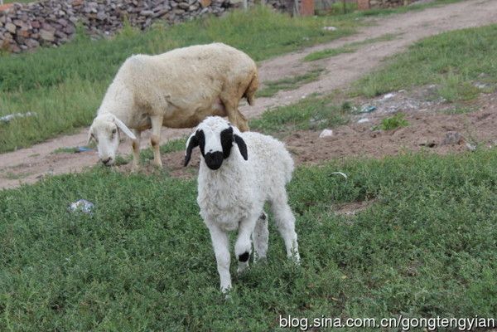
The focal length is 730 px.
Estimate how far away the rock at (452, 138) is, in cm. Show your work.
Edge pixels: (442, 140), (463, 139)
Actual size ≈ 24.6 cm
Apparent size = √((463 − 442)² + (140 − 139)²) = 21 px
Distance = focal length × actual size ÷ apparent size = 730 × 24.6 ÷ 21 = 855.1 cm
